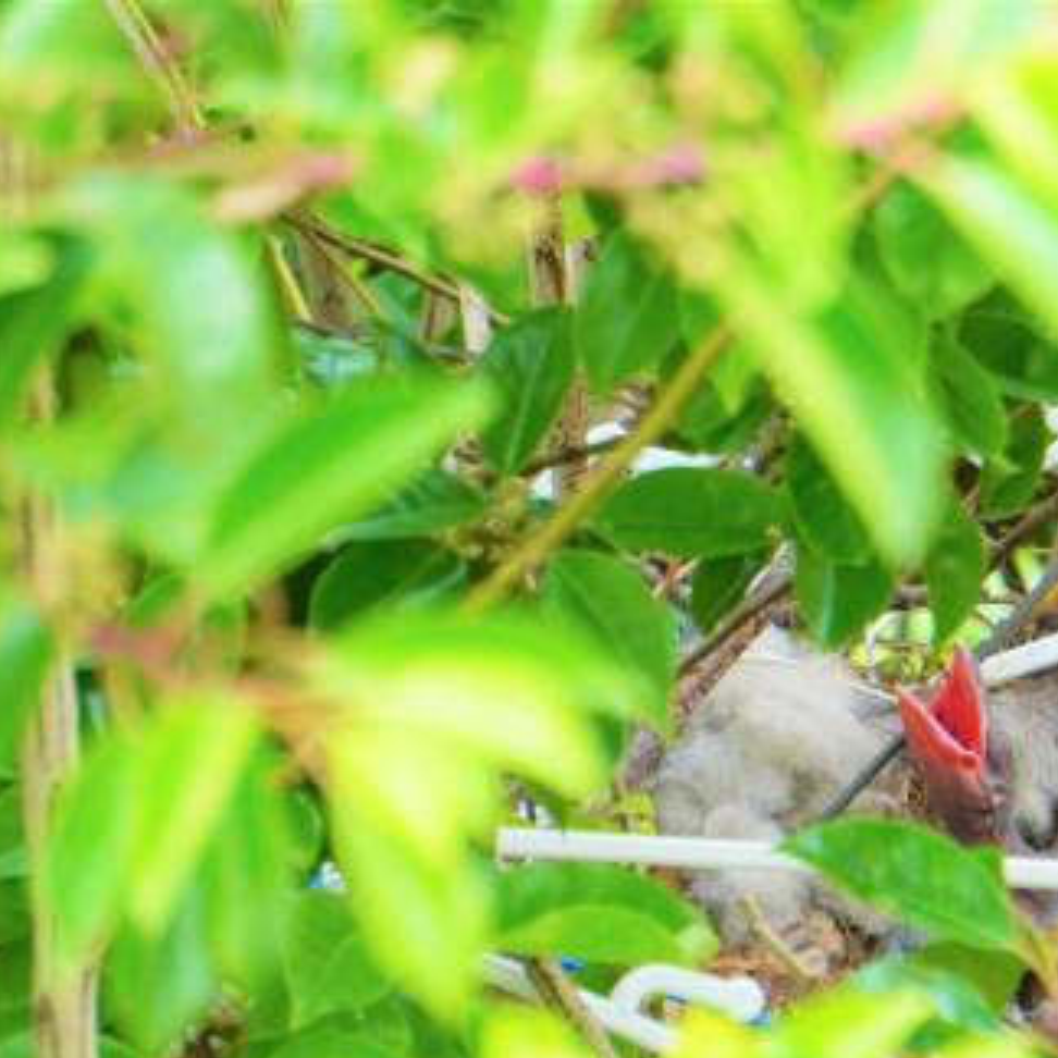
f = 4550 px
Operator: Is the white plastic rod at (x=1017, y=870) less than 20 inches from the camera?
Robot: no
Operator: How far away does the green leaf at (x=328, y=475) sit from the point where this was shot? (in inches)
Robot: 35.9 inches
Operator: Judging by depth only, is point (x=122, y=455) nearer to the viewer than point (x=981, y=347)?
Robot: yes
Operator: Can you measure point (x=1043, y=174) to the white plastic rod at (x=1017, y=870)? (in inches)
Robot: 18.4 inches
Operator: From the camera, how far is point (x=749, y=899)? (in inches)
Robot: 57.0 inches
